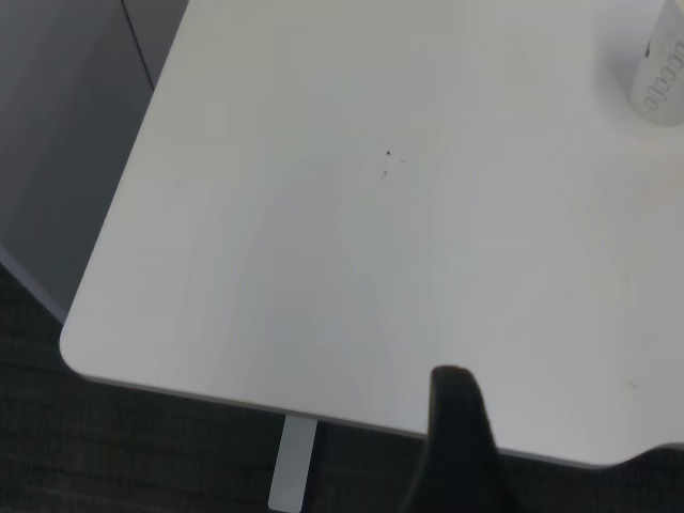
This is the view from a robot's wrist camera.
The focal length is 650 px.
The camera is 47.1 cm above the tabletop.
